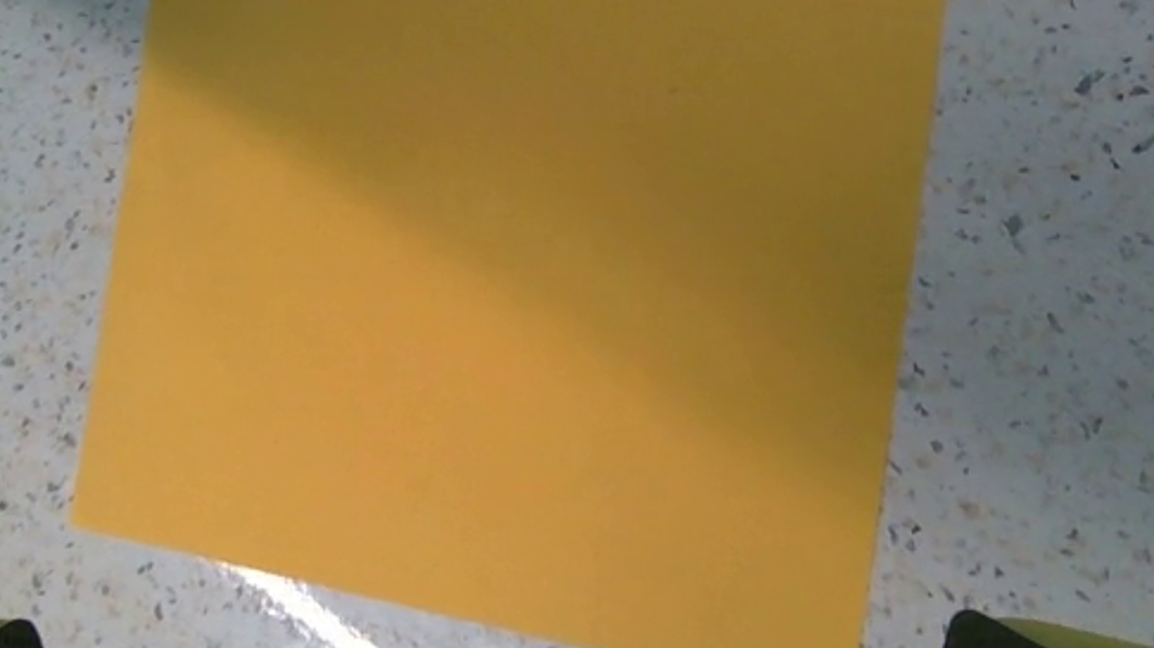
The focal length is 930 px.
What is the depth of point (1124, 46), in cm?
18.4
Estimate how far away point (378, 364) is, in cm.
22.5
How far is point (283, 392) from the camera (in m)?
0.232
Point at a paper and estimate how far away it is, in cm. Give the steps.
Location: (506, 312)
Edge pixels: (134, 141), (910, 246)
Size in the image = √((910 - 134)² + (246 - 141)²) = 783 px
Real size ≈ 19.4 cm
Distance from the camera = focal length · real size / size in the image = 930 · 19.4 / 783 = 23.0 cm
